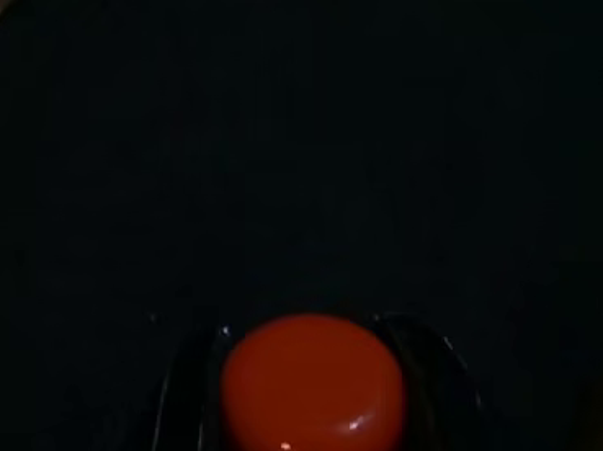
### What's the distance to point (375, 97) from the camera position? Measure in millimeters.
496 mm.

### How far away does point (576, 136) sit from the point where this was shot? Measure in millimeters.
516 mm.

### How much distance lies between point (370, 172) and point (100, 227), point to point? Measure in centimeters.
19.1 cm.

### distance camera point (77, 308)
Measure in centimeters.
40.9 cm.

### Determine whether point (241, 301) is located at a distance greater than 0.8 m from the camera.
No.

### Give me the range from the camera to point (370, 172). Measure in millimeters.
473 mm.

